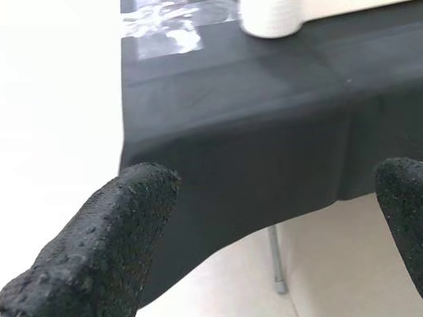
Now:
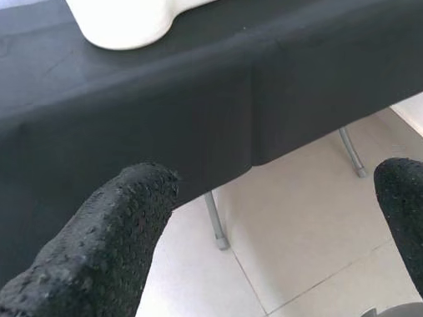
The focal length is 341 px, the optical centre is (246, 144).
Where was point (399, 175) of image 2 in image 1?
on the gripper
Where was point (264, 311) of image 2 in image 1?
out of view
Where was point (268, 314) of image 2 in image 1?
out of view
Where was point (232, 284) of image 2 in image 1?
out of view
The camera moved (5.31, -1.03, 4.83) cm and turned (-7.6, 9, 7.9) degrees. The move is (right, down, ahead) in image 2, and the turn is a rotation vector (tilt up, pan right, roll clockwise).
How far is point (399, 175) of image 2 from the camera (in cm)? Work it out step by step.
In image 1: it moves with the camera, so can't triangulate
Depth by eye ~ 8.6 cm
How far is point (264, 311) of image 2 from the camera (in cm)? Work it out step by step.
In image 1: out of view, so can't triangulate
Depth by eye ~ 80.5 cm
